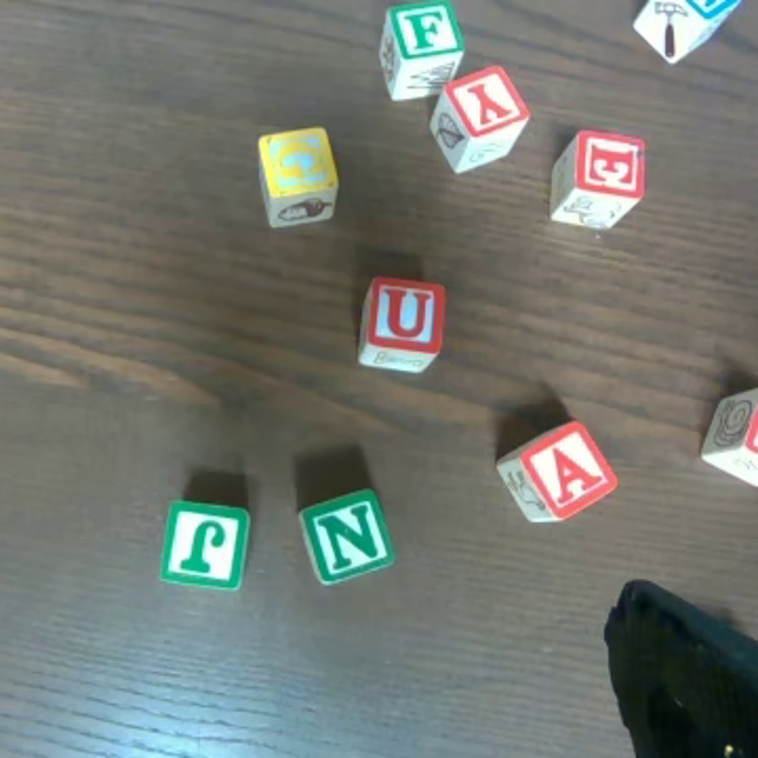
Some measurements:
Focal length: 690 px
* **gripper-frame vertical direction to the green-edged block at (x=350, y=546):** down
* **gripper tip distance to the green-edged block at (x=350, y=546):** 16.5 cm
